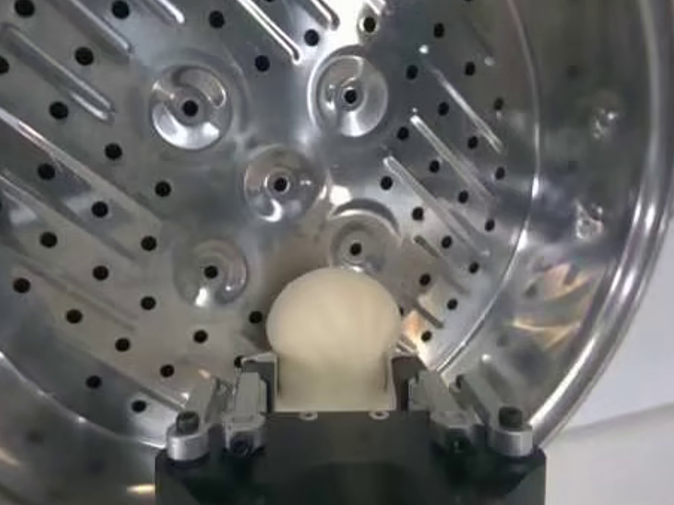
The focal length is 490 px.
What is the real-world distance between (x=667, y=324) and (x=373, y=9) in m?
0.547

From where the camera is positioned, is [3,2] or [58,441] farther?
[58,441]

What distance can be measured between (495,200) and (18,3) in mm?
232

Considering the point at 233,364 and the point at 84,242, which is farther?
the point at 233,364

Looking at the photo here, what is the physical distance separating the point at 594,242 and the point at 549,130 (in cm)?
6.3

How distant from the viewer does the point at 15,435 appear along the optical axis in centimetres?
17.9

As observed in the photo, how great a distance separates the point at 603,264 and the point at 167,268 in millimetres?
201

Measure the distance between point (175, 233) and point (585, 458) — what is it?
551 millimetres

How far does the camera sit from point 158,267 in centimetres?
21.6

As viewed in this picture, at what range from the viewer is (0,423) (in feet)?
0.580

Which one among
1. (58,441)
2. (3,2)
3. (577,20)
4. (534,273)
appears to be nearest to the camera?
(3,2)

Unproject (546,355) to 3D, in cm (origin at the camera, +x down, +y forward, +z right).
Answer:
(5.0, 24.4, 10.2)

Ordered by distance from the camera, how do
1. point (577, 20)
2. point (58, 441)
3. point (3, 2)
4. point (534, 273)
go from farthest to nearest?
point (534, 273) → point (577, 20) → point (58, 441) → point (3, 2)

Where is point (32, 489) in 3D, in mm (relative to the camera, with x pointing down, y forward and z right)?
(84, 167, -109)

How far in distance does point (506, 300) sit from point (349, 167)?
0.118 meters

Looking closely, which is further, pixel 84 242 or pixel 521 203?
pixel 521 203

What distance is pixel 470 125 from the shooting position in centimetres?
25.3

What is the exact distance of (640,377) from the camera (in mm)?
592

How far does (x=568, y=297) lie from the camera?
0.247 m

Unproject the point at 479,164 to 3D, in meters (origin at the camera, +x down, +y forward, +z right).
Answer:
(-0.046, 0.261, 0.074)

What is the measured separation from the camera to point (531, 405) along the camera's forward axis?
234mm

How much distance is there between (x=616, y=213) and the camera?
233mm

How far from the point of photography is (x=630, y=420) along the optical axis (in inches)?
23.83
